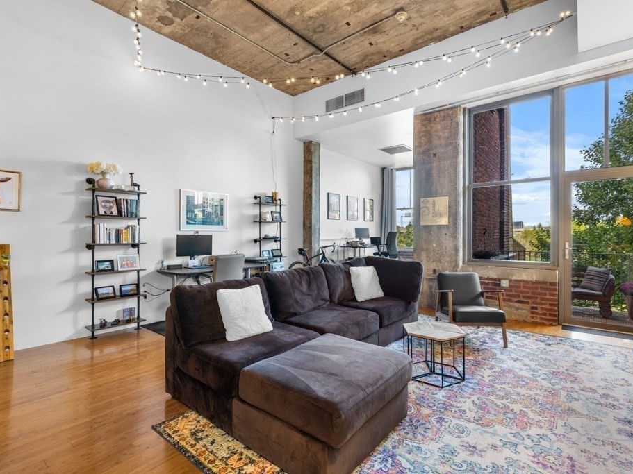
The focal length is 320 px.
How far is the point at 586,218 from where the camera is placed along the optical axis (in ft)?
13.6

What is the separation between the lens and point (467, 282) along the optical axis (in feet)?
13.2

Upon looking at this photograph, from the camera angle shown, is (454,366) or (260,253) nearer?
(454,366)

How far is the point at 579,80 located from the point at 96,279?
6.79 m

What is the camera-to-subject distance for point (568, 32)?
3.81 meters

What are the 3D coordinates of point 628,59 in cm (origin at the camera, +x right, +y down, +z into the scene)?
(366, -209, 366)

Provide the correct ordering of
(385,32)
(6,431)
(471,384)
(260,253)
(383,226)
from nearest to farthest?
(6,431) < (471,384) < (385,32) < (260,253) < (383,226)

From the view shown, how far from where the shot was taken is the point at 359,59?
5402mm

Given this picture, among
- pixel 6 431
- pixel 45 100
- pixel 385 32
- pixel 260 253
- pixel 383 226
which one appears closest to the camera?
pixel 6 431

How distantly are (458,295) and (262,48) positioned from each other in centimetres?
464

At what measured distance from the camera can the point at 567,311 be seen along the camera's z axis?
428 centimetres

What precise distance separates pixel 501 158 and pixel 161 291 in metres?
5.52

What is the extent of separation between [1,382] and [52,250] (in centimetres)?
153

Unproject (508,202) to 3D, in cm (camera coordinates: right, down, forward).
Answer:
(295, -52, 485)

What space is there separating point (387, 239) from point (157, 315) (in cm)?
583

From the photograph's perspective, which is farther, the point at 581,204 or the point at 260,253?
the point at 260,253

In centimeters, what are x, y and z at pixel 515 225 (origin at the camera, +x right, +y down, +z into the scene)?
(301, -18, 478)

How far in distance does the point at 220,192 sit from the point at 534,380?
16.2ft

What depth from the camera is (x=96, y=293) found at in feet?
13.4

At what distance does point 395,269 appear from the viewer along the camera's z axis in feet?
13.2

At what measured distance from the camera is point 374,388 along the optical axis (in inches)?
68.7

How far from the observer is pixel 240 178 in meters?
5.87

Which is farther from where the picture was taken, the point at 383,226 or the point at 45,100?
the point at 383,226
